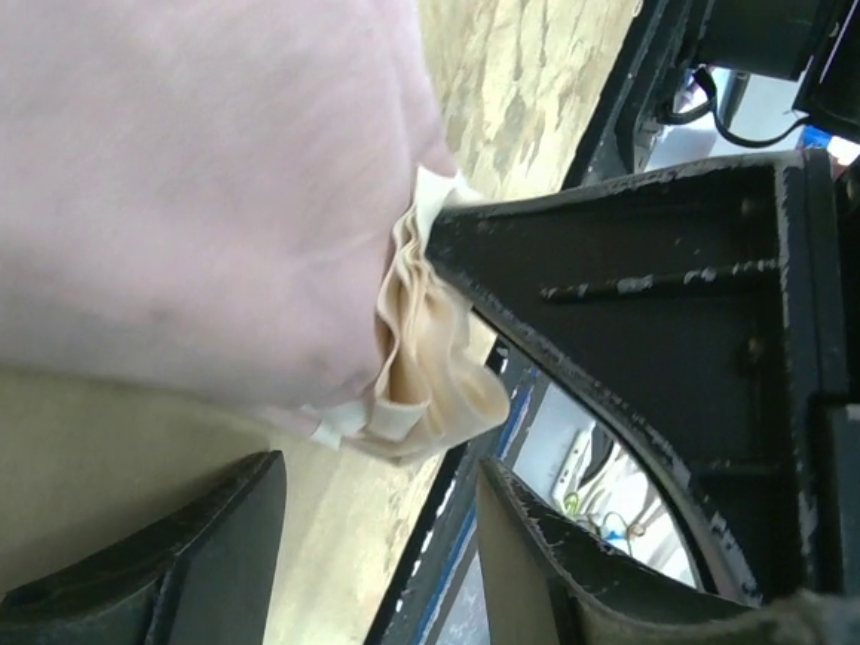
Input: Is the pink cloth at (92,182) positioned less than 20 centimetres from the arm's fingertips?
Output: yep
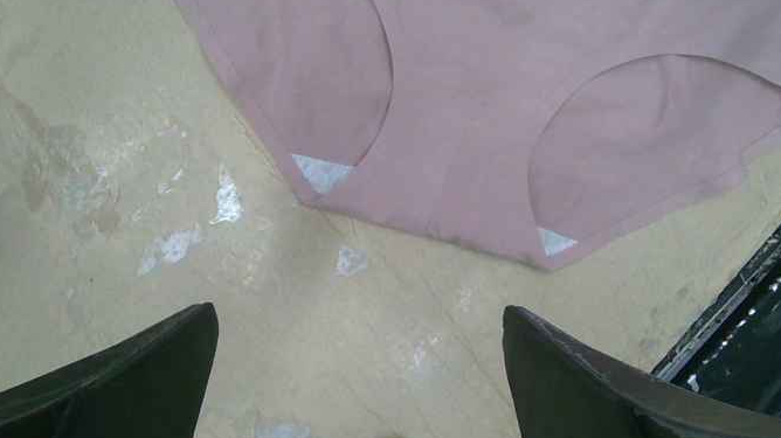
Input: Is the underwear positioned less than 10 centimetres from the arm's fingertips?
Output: nope
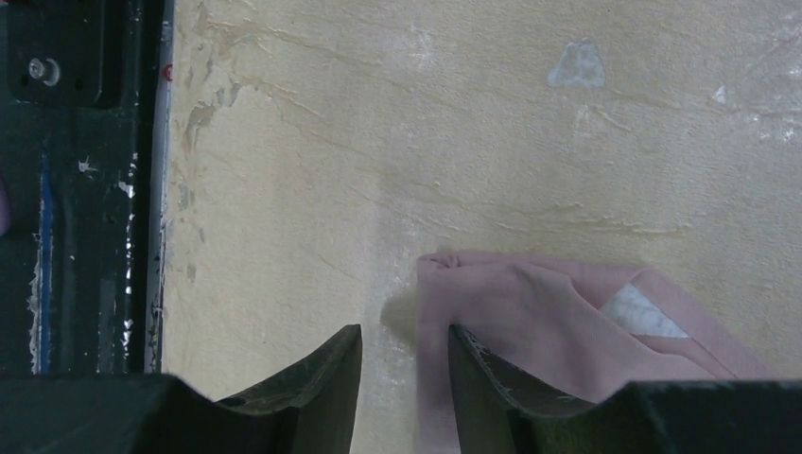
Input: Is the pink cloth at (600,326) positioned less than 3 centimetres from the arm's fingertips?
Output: nope
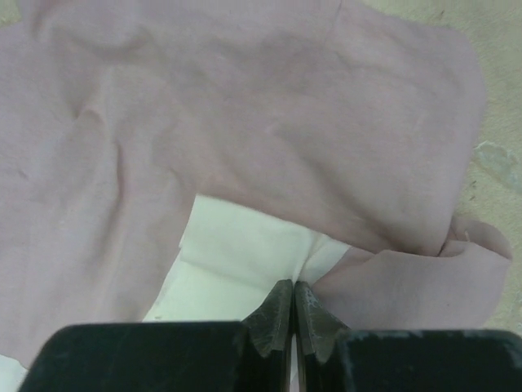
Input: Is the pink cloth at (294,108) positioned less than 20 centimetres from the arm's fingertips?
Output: yep
